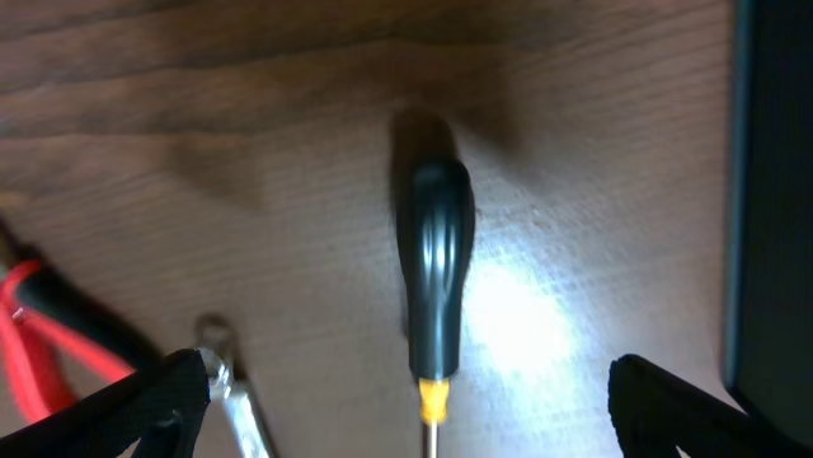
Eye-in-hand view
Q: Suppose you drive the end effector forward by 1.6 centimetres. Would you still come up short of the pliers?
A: Yep.
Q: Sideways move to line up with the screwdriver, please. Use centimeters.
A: Right 0.8 centimetres.
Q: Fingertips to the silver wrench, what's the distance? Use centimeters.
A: 9.1 centimetres.
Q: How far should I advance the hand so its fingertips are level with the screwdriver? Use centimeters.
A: 3.1 centimetres.
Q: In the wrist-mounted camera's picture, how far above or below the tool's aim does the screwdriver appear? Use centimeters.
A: Up 3.2 centimetres.
